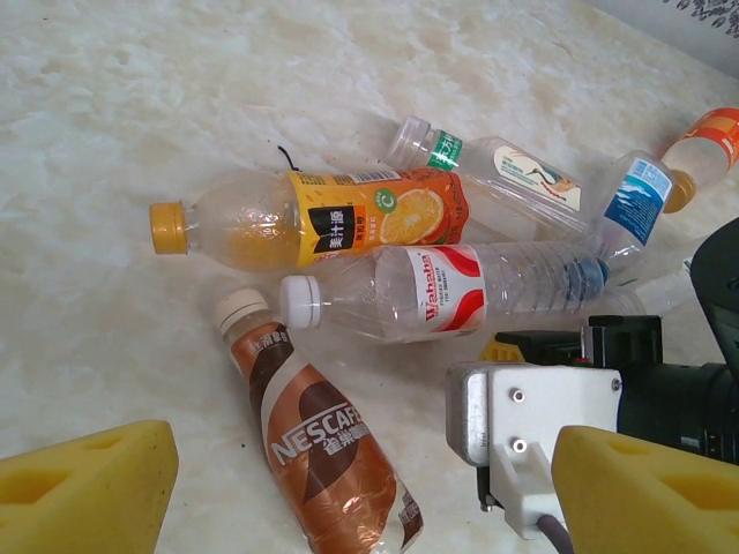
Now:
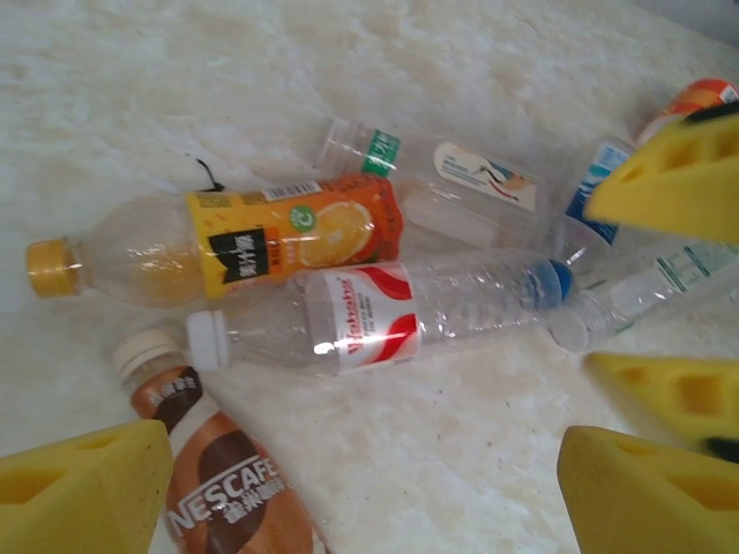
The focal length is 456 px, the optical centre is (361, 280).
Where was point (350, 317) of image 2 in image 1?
[429, 288]
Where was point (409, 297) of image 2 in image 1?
[478, 274]
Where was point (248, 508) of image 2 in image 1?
[344, 444]
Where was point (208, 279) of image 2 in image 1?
[303, 247]
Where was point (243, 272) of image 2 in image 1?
[332, 244]
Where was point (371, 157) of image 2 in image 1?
[437, 154]
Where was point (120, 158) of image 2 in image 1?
[210, 140]
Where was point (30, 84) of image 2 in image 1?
[133, 69]
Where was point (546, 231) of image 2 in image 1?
[587, 230]
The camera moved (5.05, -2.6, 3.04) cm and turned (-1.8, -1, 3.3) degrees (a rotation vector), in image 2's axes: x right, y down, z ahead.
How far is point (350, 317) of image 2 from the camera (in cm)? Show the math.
Match in image 1: (429, 288)
Lens distortion: small
Without the rotation = (429, 288) rotated by (1.8, 1, -3.3) degrees = (437, 270)
Parallax in x = 437 - 350 = 87 px
Pixels from centre = 437 - 361 = 76 px
Depth = (focal length × move right - pixels from centre × move ahead) / parallax = (456 × 5.05 - 76 × 3.04) / 87 = (2302.8 - 231.04) / 87 = 2071.76 / 87 = 23.8 cm
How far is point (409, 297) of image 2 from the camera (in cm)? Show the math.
Match in image 1: (478, 274)
Lens distortion: small
Without the rotation = (478, 274) rotated by (1.8, 1, -3.3) degrees = (486, 253)
Parallax in x = 486 - 409 = 77 px
Pixels from centre = 486 - 361 = 125 px
Depth = (focal length × move right - pixels from centre × move ahead) / parallax = (456 × 5.05 - 125 × 3.04) / 77 = (2302.8 - 380) / 77 = 1922.8 / 77 = 25.0 cm
